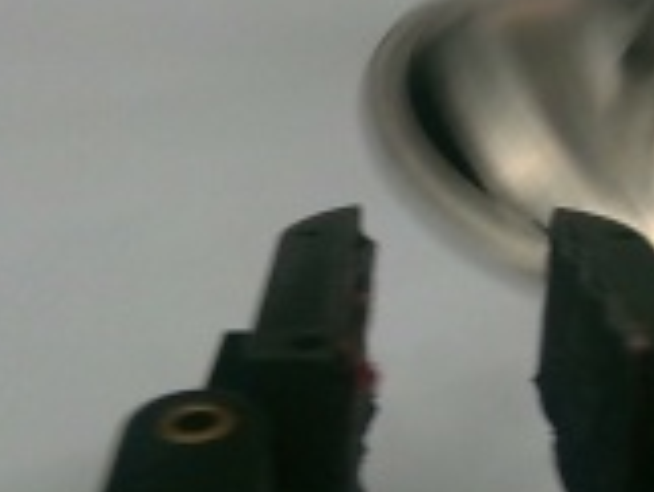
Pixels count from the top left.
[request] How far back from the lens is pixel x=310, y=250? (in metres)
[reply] 0.097 m
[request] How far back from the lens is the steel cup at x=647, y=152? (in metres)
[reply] 0.209 m
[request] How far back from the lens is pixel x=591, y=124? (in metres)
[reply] 0.216 m
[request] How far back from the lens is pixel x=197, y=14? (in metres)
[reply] 0.255 m
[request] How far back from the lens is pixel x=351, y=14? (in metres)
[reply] 0.260 m
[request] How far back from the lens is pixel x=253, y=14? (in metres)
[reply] 0.257 m
